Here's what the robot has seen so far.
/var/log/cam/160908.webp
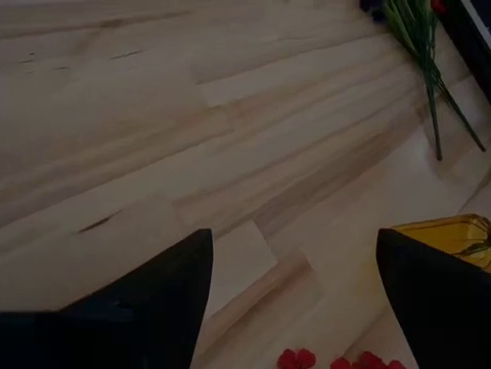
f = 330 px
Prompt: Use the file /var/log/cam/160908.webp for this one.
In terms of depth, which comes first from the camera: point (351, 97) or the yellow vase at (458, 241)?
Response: The yellow vase at (458, 241).

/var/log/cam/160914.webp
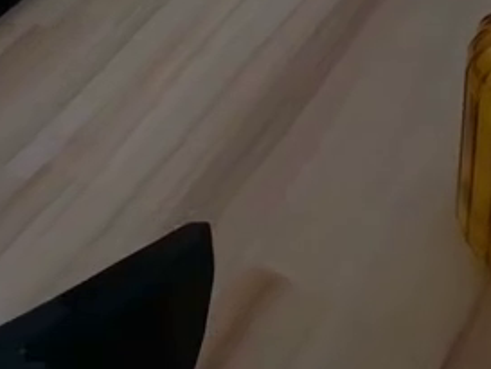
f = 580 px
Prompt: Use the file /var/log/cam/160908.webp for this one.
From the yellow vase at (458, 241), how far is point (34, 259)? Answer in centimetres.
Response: 30.1 centimetres.

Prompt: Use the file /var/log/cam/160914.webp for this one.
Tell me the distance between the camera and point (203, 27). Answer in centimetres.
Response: 36.9 centimetres.

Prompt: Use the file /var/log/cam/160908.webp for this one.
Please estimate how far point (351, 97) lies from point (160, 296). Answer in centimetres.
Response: 35.9 centimetres.

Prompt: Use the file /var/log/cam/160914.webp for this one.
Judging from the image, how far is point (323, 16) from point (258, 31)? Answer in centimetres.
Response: 4.0 centimetres.

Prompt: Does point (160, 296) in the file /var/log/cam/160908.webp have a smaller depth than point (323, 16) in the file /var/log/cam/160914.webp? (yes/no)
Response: Yes.

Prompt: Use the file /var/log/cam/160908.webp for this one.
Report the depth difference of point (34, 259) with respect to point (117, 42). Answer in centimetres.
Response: -6.7 centimetres.

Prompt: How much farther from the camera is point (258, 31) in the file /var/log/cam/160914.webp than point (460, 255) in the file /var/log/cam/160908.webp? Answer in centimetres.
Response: 9.3 centimetres.

